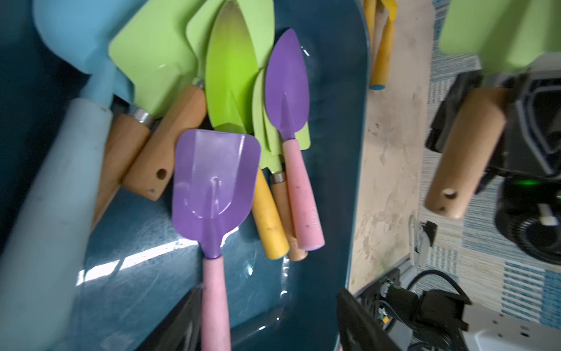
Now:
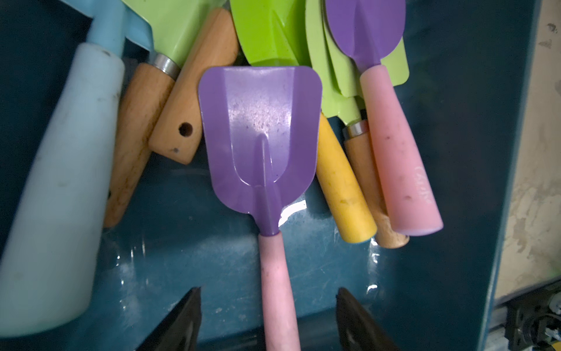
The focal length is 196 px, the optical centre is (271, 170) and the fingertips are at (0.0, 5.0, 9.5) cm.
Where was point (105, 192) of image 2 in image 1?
[90, 227]
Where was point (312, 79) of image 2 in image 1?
[255, 144]
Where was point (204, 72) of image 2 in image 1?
[182, 133]
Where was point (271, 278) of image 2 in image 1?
[213, 294]
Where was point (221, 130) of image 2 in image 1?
[187, 175]
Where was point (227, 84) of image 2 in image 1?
[197, 142]
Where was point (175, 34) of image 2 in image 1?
[154, 94]
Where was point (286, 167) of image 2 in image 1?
[229, 204]
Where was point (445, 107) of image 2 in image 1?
[328, 169]
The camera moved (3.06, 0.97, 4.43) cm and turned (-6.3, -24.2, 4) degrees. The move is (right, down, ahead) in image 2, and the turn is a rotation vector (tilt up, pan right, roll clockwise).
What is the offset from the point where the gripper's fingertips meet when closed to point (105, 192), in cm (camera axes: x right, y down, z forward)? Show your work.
Match in image 1: (90, 227)
Lens distortion: small
Corrected for the turn = (90, 227) rotated by (6.3, 24.2, -4) degrees = (210, 201)
Parallax in x = 210 - 105 = 105 px
Pixels from centre = 210 - 271 = -61 px
Depth = (focal length * move right - pixels from centre * move ahead) / parallax = (196 * 3.06 - (-61) * 4.43) / 105 = (599.76 - (-270.23)) / 105 = 869.99 / 105 = 8.3 cm
Right of the camera = (x - centre x) * depth / focal length = (105 - 271) * 8.3 / 196 = -7.0 cm
Down from the camera = (y - centre y) * depth / focal length = (192 - 170) * 8.3 / 196 = 0.9 cm
From the fingertips = (right, down, depth) - fingertips = (-7.0, 0.9, 8.3) - (0.0, 5.0, 9.5) = (-7.0, -4.1, -1.2) cm
Would closing now pinch that exact spot? no
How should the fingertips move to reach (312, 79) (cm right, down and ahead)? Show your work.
Match in image 1: (255, 144)
Lens distortion: small
Corrected for the turn = (255, 144) rotated by (6.3, 24.2, -4) degrees = (338, 117)
Parallax in y = 117 - 79 = 38 px
Pixels from centre = 117 - 170 = -53 px
Depth = (focal length * move down - pixels from centre * move ahead) / parallax = (196 * 0.97 - (-53) * 4.43) / 38 = (190.12 - (-234.79)) / 38 = 424.91 / 38 = 11.2 cm
Right of the camera: about 2.3 cm
Down from the camera: about -4.9 cm
From the fingertips = (right, down, depth) - fingertips = (2.3, -4.9, 11.2) - (0.0, 5.0, 9.5) = (2.3, -9.9, 1.7) cm
Would closing now pinch that exact spot? no
